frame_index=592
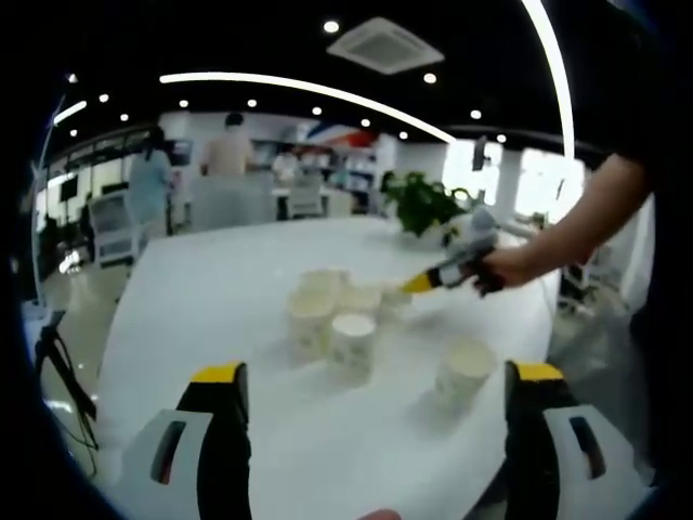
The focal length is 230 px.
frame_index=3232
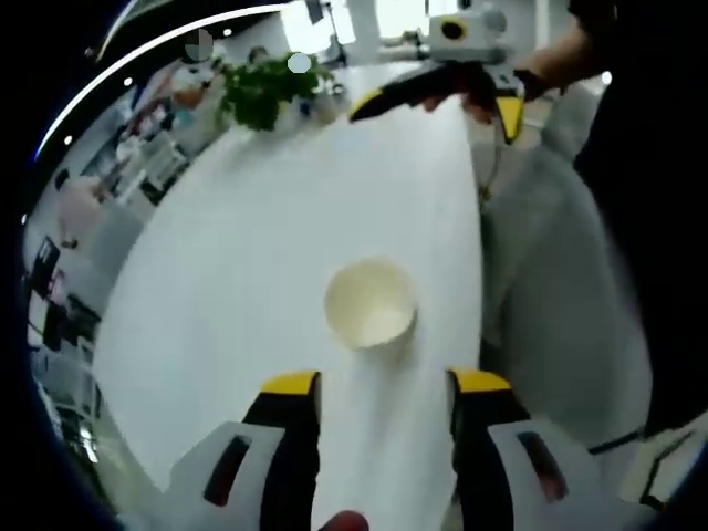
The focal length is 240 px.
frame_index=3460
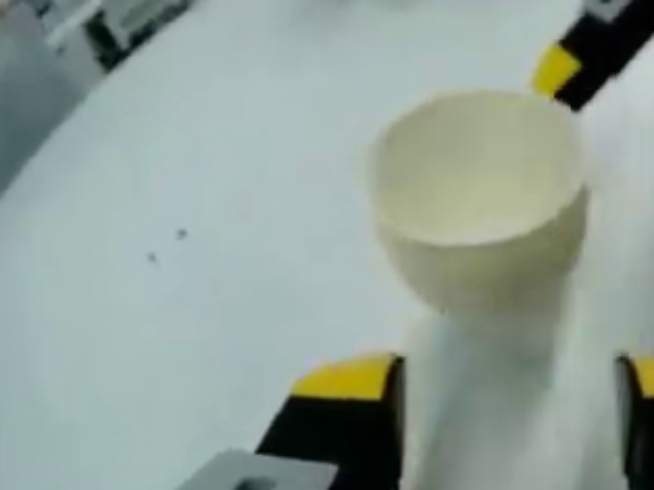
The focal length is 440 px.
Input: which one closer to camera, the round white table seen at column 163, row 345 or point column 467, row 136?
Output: Point column 467, row 136
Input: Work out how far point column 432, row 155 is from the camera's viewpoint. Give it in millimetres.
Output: 145 mm
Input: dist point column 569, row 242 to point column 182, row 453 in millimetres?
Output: 246 mm
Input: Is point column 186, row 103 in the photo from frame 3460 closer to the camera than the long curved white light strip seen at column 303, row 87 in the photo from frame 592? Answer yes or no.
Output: Yes
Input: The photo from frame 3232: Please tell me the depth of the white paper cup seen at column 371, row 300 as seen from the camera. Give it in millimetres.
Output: 189 mm
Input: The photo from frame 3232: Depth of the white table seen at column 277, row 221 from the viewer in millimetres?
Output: 416 mm
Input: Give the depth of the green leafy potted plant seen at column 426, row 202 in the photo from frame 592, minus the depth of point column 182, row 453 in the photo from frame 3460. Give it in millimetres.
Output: 550 mm
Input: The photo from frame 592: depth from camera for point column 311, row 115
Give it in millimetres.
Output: 4549 mm
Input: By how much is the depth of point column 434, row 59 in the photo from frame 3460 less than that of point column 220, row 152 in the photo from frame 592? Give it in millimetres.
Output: 1367 mm
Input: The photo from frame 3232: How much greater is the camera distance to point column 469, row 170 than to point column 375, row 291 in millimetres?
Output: 223 mm
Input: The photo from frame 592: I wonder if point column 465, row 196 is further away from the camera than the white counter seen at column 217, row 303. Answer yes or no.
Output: Yes
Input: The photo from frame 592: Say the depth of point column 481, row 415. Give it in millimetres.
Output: 230 mm
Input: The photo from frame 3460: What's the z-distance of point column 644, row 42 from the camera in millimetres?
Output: 146 mm
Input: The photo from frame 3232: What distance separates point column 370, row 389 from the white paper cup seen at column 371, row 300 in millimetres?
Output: 127 mm
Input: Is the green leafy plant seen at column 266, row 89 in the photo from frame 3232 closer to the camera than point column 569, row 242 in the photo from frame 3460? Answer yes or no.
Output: No
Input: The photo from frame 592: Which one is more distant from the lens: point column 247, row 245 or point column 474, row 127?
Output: Point column 474, row 127
